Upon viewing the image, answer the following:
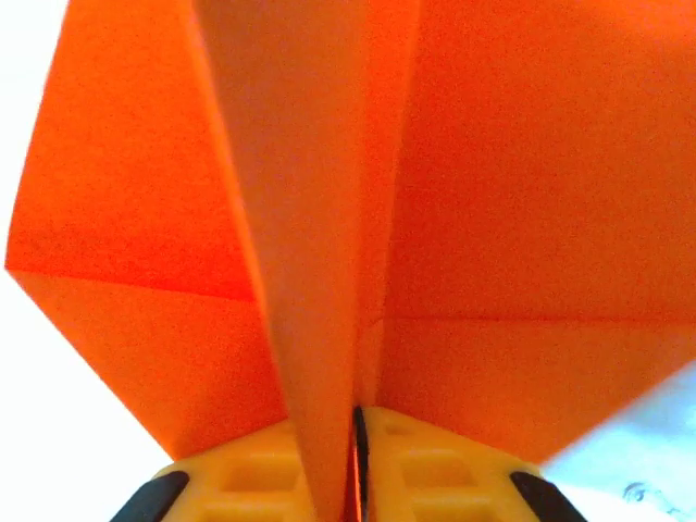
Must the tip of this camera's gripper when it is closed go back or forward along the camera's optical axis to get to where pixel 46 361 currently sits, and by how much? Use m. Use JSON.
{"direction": "forward", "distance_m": 0.019}

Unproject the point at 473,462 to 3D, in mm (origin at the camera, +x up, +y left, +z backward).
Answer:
(-31, -20, -66)

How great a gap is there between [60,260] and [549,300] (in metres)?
0.10

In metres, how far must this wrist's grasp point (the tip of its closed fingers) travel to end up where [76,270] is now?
0.07

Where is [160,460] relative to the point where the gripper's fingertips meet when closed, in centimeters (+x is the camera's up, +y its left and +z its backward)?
(-1.8, 5.2, -2.2)

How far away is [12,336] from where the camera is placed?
4.41 inches

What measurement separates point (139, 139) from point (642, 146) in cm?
9.3

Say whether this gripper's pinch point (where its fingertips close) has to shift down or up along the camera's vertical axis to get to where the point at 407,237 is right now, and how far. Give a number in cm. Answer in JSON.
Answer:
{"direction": "up", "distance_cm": 4.1}

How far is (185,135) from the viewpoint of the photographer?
0.08 metres

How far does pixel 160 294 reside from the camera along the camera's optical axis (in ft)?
0.30

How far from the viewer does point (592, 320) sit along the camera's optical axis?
8.1cm

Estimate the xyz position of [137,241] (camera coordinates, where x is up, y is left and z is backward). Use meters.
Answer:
(0.005, 0.045, -0.090)

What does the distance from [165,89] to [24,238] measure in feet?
0.16

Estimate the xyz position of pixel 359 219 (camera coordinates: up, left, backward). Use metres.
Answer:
(0.009, -0.002, -0.082)

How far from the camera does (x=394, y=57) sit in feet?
0.25

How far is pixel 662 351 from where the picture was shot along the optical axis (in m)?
0.08

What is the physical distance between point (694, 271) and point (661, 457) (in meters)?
0.04

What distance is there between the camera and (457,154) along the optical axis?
7.8cm

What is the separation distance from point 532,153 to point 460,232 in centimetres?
1.9

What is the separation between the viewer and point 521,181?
0.08 m

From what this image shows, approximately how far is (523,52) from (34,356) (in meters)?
0.14

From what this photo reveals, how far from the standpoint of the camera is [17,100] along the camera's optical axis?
3.43 inches

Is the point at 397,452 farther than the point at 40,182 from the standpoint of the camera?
No
